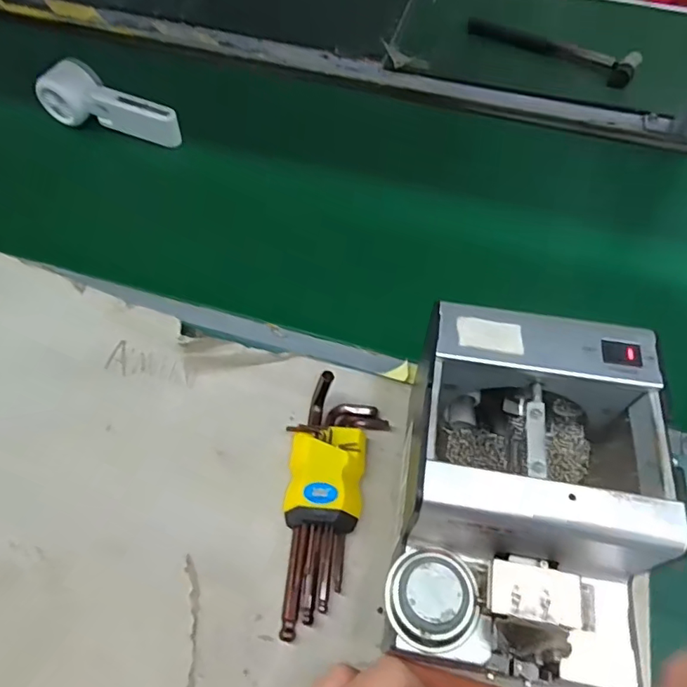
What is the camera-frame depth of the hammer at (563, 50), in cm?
74.2
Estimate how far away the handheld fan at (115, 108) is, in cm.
61.5
